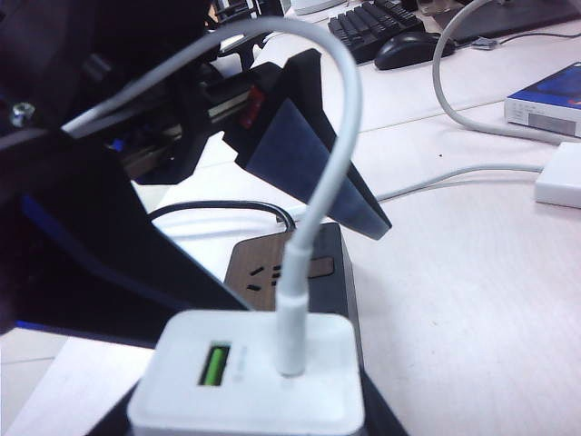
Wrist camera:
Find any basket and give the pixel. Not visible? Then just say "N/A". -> N/A
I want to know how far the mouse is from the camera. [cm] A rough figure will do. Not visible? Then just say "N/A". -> 58cm.
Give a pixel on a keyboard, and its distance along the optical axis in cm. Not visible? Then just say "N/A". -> (380, 24), 71cm
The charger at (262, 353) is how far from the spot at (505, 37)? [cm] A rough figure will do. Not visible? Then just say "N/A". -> 64cm.
